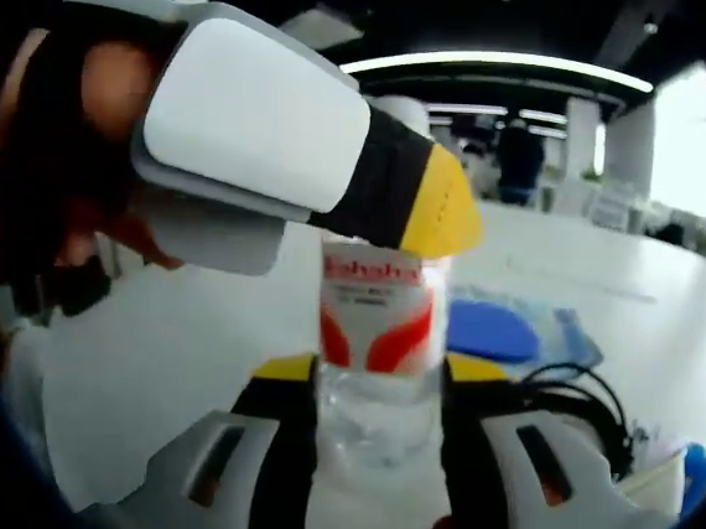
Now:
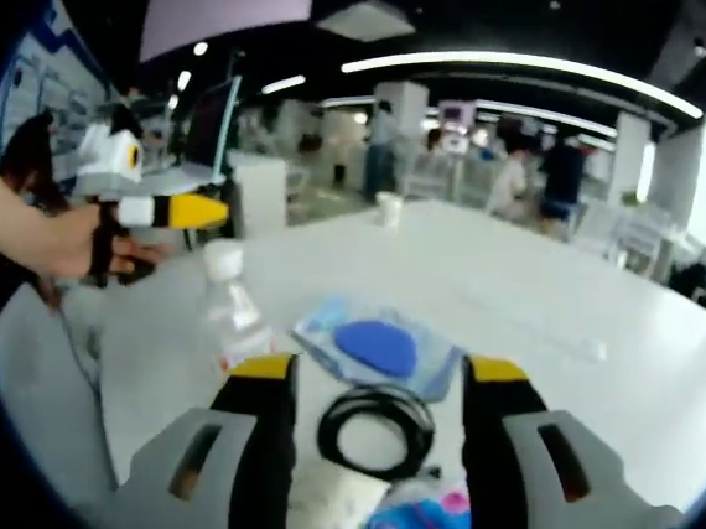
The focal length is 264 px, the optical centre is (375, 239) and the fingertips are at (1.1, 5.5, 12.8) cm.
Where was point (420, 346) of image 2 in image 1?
[529, 319]
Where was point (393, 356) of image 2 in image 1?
[512, 336]
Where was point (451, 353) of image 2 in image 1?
[559, 316]
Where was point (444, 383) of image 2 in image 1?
[587, 345]
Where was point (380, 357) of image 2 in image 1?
[500, 342]
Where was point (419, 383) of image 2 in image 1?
[558, 354]
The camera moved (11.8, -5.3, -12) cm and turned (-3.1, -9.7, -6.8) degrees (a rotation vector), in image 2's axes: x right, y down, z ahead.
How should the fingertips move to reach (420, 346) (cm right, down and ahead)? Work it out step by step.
Same point in image 1: (529, 319)
Lens distortion: too large to triangulate
Depth ≈ 31.7 cm
Right of the camera ≈ 5.8 cm
Down from the camera ≈ 13.7 cm
Offset = (right, down, depth) - fingertips = (5.8, 13.7, 31.7) - (1.1, 5.5, 12.8) = (4.7, 8.2, 18.9) cm
If I closed now, would that point be between the fingertips? no
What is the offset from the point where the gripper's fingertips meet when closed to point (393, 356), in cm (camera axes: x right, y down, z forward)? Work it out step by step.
Same point in image 1: (512, 336)
Lens distortion: too large to triangulate
Depth ≈ 29.8 cm
Right of the camera ≈ 2.2 cm
Down from the camera ≈ 14.1 cm
Offset = (right, down, depth) - fingertips = (2.2, 14.1, 29.8) - (1.1, 5.5, 12.8) = (1.1, 8.6, 17.0) cm
If I closed now, would that point be between the fingertips? no
